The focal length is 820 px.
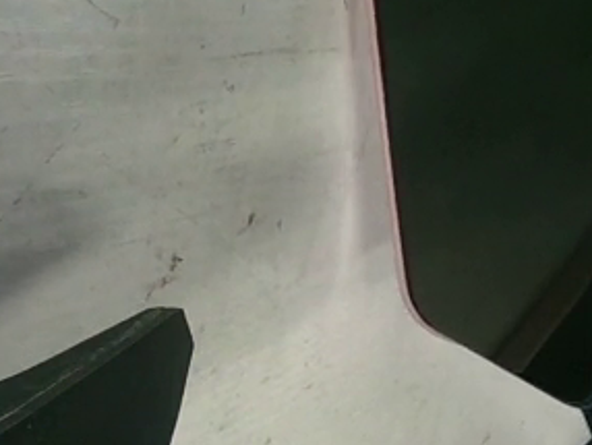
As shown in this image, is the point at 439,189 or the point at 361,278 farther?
the point at 361,278

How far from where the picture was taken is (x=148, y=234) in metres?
0.184

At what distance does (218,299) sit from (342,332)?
63 mm

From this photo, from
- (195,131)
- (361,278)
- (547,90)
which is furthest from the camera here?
(361,278)

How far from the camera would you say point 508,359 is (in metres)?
0.200

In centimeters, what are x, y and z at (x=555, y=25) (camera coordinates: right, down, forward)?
(5.0, -3.8, 15.2)

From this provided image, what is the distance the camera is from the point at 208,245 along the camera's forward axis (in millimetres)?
199

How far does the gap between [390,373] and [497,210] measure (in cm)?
12.2

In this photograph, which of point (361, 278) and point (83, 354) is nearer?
point (83, 354)

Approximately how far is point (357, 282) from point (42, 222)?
11.4 centimetres

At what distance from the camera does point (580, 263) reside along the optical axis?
17.0 cm

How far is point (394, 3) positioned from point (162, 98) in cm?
5.9

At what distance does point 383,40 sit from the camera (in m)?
0.201

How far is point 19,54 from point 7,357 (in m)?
0.059

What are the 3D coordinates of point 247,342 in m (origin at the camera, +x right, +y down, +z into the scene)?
(-0.012, 0.032, 0.224)

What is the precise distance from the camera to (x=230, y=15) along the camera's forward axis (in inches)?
6.99

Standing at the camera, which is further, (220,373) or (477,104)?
(220,373)

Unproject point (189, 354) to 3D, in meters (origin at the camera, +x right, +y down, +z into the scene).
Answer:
(-0.020, 0.025, 0.159)

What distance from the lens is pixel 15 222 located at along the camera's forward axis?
0.522 ft

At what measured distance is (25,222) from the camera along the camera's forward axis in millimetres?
161

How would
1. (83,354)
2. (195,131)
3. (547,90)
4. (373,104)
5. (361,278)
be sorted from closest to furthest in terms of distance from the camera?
1. (83,354)
2. (547,90)
3. (195,131)
4. (373,104)
5. (361,278)

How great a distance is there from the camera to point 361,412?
289 millimetres

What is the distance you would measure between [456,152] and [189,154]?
6.2 centimetres
